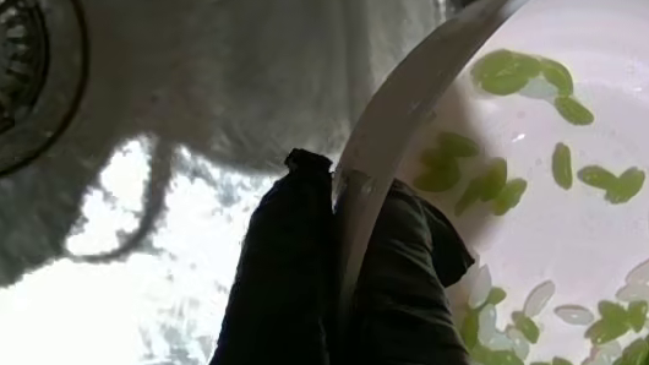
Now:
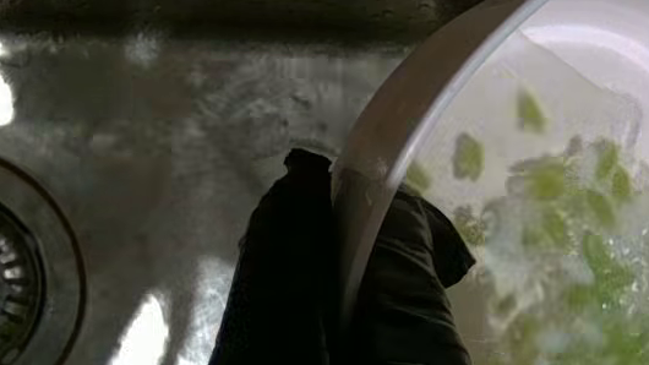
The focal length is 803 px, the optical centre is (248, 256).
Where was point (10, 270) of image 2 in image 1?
[13, 28]
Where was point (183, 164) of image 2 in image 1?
out of view
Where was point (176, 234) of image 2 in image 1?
out of view
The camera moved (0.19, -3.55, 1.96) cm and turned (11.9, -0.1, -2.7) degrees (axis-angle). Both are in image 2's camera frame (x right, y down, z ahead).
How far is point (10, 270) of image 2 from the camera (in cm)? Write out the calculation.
Same point in image 1: (13, 28)
Lens distortion: small
With the camera's turn undone = (13, 28) rotated by (-11.9, 0.1, 2.7) degrees = (30, 190)
Disparity in y = 190 - 270 = -80 px
Pixels from centre = 190 - 256 = -66 px
Depth = (focal length · move down - pixels from centre · move ahead) / disparity = (803 · (-3.55) - (-66) · 1.96) / (-80) = (-2850.65 - (-129.36)) / (-80) = -2721.29 / (-80) = 34.0 cm
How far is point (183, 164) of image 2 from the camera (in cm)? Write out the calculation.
Same point in image 1: out of view, so can't triangulate
Depth ≈ 34.6 cm
